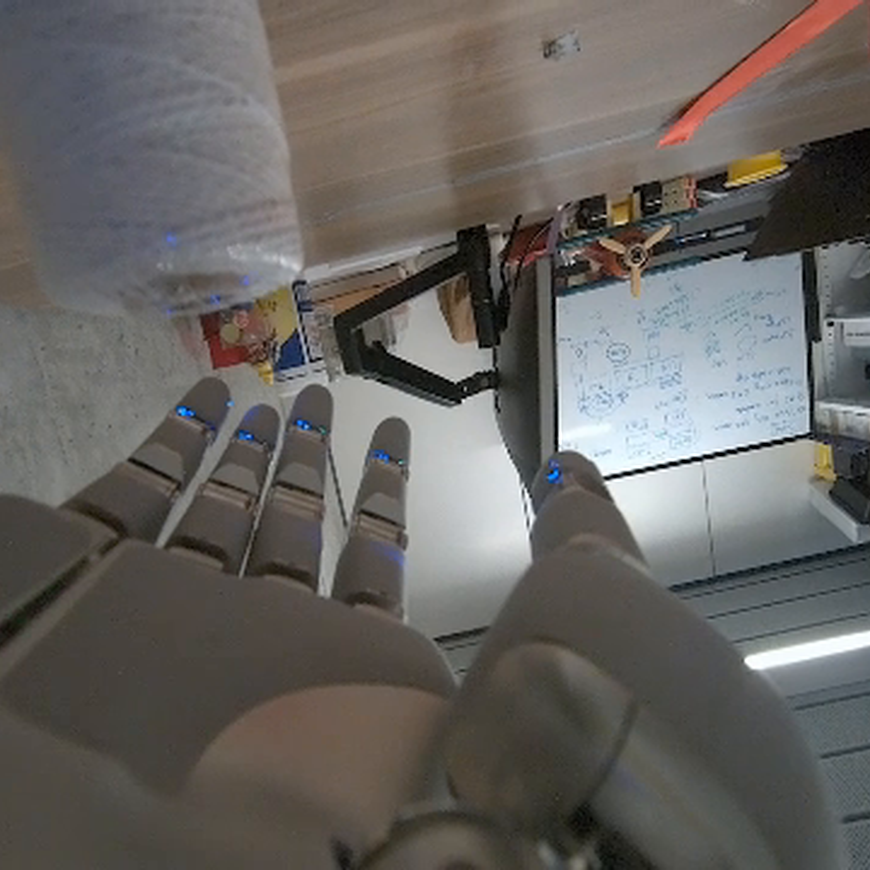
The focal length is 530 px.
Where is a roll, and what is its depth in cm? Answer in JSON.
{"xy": [138, 131], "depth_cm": 8.3}
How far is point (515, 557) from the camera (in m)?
2.646
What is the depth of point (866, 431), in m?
2.147
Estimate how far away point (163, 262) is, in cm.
8.5
